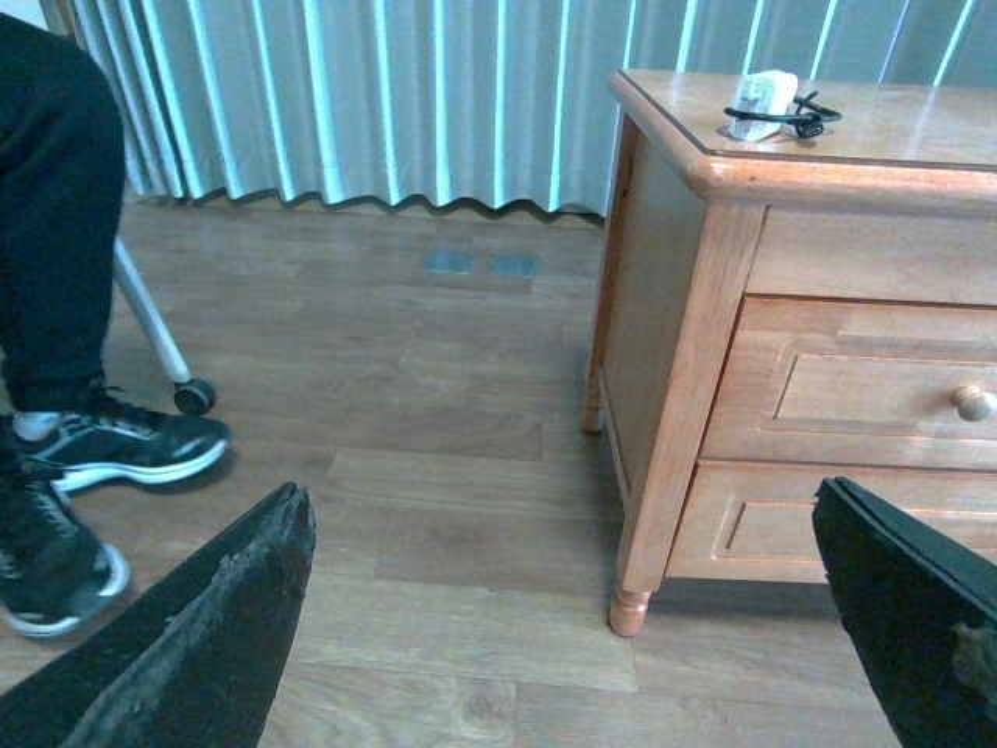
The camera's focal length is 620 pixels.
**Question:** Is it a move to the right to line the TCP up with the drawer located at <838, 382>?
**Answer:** Yes.

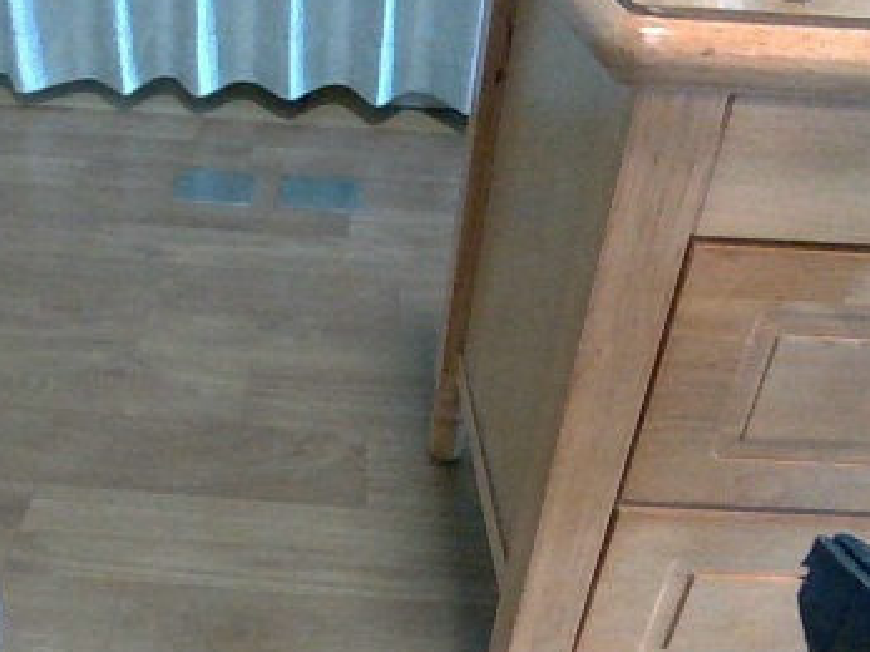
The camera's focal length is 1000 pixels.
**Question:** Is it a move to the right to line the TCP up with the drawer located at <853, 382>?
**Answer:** Yes.

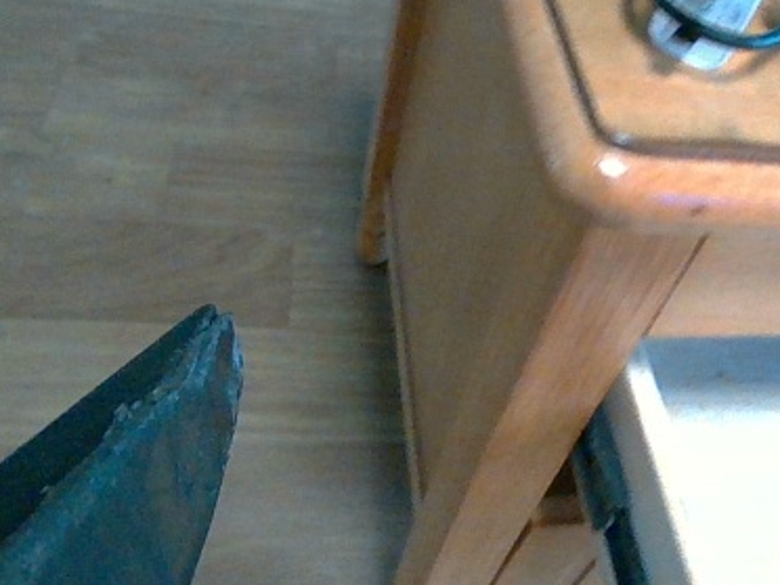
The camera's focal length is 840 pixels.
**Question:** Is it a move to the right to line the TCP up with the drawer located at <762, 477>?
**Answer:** Yes.

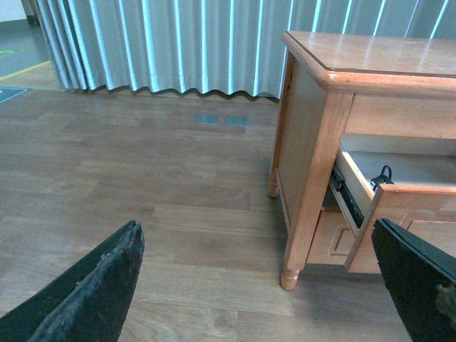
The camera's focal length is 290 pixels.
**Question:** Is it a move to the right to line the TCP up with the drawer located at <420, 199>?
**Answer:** Yes.

